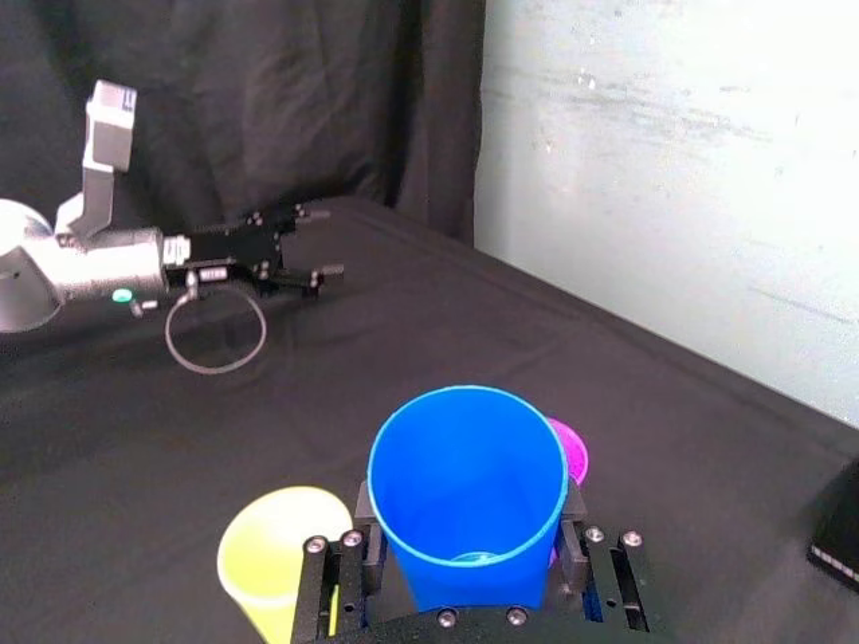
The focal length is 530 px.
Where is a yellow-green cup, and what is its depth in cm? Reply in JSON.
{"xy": [261, 550], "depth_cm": 27.1}
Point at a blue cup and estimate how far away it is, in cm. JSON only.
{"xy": [466, 470], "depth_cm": 19.0}
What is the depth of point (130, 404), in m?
0.479
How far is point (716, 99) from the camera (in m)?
0.661
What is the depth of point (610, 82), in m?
0.777
